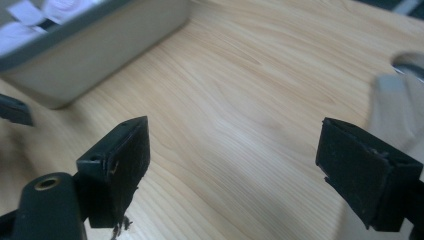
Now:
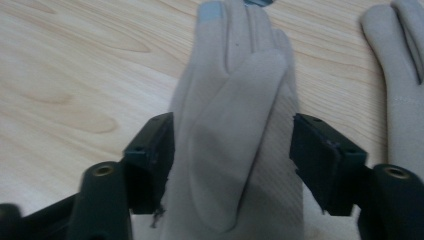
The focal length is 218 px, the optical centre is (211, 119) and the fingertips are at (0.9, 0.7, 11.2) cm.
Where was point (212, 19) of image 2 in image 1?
[396, 91]
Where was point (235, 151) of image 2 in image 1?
out of view
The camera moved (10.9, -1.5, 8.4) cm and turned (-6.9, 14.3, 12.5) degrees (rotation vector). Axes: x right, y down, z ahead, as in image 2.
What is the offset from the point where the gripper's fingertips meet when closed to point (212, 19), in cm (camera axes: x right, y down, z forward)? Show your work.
Match in image 1: (396, 91)
Lens distortion: small
Corrected for the turn = (396, 91) rotated by (6.9, -14.3, -12.5) degrees = (310, 41)
Disparity in x = 310 - 212 = 98 px
Pixels from centre = 310 - 211 = 99 px
Depth = (focal length * move right - pixels from centre * move ahead) / disparity = (218 * 10.9 - 99 * 8.4) / 98 = (2376.2 - 831.6) / 98 = 1544.6 / 98 = 15.8 cm
Right of the camera = (x - centre x) * depth / focal length = (212 - 211) * 15.8 / 218 = 0.1 cm
Down from the camera = (y - centre y) * depth / focal length = (19 - 119) * 15.8 / 218 = -7.2 cm
From the fingertips = (right, down, depth) - fingertips = (0.1, -7.2, 15.8) - (0.9, 0.7, 11.2) = (-0.8, -7.9, 4.6) cm
Is that point where the fingertips would close? no
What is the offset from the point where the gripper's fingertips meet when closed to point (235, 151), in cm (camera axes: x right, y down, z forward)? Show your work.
Match in image 1: out of view, so can't triangulate
Estimated depth: about 10.0 cm
Right of the camera = (x - centre x) * depth / focal length = (235 - 211) * 10.0 / 218 = 1.1 cm
Down from the camera = (y - centre y) * depth / focal length = (151 - 119) * 10.0 / 218 = 1.5 cm
From the fingertips = (right, down, depth) - fingertips = (1.1, 1.5, 10.0) - (0.9, 0.7, 11.2) = (0.2, 0.8, -1.2) cm
Is that point where the fingertips would close? yes
